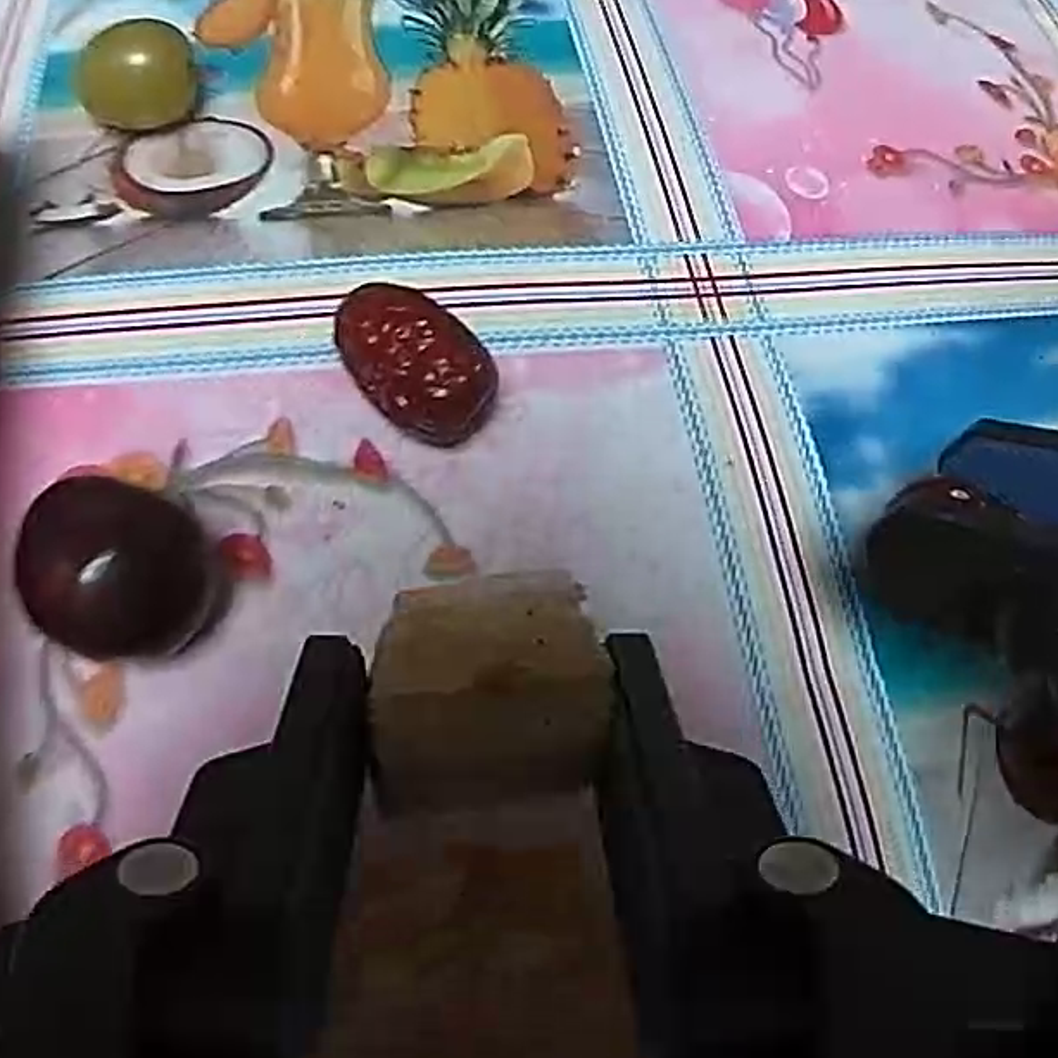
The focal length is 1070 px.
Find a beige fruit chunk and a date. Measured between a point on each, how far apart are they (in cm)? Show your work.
Beige fruit chunk: pixel (485, 618), depth ≈ 11.3 cm
Date: pixel (416, 363), depth ≈ 16.5 cm
Offset across the image ≈ 3.1 cm
Depth offset = 16.5 − 11.3 = 5.2 cm
Total distance = √(offset across the image² + depth offset²) = √(3.1² + 5.2²) = 6.1 cm
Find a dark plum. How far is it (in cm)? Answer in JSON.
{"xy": [109, 566], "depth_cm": 13.8}
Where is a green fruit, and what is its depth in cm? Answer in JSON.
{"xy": [135, 75], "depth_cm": 20.2}
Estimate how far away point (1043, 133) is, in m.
0.240
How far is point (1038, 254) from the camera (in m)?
0.214
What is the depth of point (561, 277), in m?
0.199
